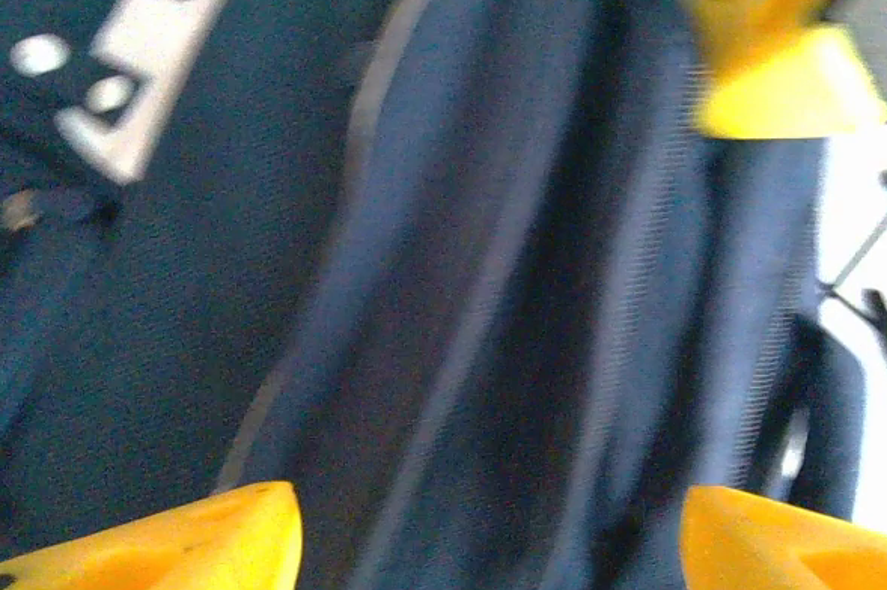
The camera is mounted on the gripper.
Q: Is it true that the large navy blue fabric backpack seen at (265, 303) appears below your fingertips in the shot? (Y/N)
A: N.
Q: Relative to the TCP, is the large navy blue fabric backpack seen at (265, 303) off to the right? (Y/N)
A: N.
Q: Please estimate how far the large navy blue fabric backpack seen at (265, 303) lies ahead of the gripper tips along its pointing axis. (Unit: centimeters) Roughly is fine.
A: 11 cm.
